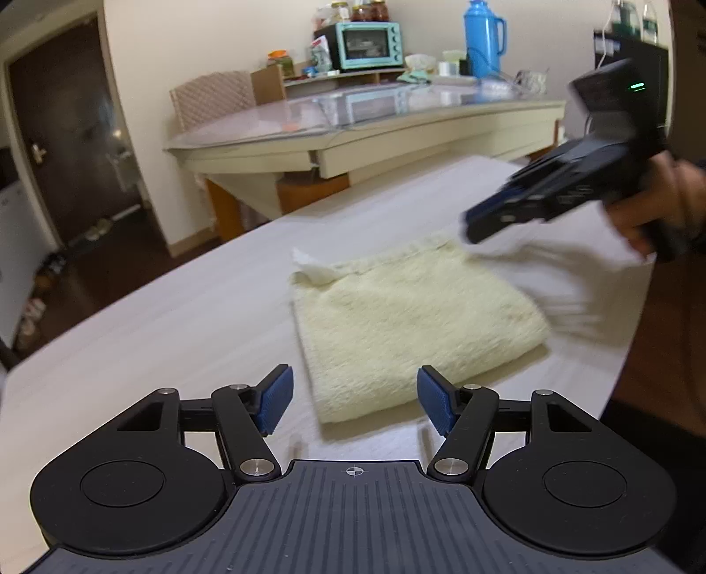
The camera sees the table at column 155, row 336 at a depth of 0.25 m.
Measured in 3D, the distance from the spot at pixel column 420, row 300 to the table at column 155, row 336 is 0.23 m.
How much farther the spot at pixel column 369, row 165 is than the spot at pixel column 402, row 249 from the camera: 0.19 m.
In the real scene, the spot at pixel column 260, row 311 and the spot at pixel column 353, row 473 are separated by 0.22 m, point to point.
Relative to the camera, the spot at pixel column 260, row 311 sits at a depth of 0.26 m.
The spot at pixel column 369, row 165 and the spot at pixel column 402, row 249 sit about 0.24 m from each other.
The depth of the spot at pixel column 353, row 473 is 0.06 m.
The spot at pixel column 341, row 156 has a depth from the camera of 0.41 m.
